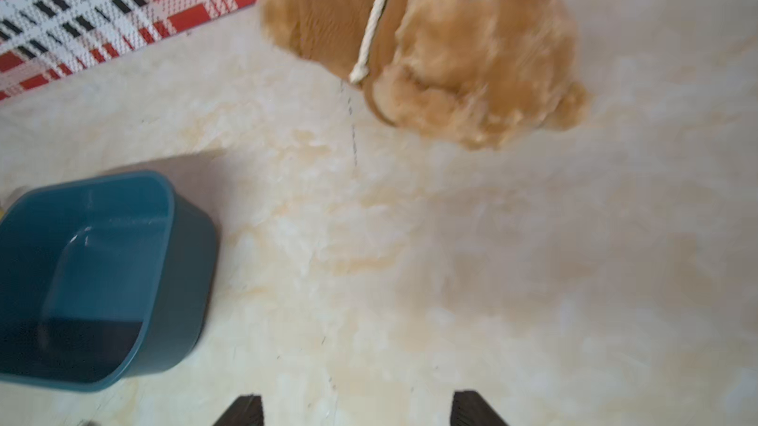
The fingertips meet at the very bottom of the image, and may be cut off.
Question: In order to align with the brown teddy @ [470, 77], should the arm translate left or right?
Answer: I'd say right.

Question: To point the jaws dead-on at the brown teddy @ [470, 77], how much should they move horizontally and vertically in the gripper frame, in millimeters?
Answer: Shift 62 mm right and 85 mm up.

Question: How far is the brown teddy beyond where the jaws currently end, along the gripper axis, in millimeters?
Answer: Around 122 mm forward.

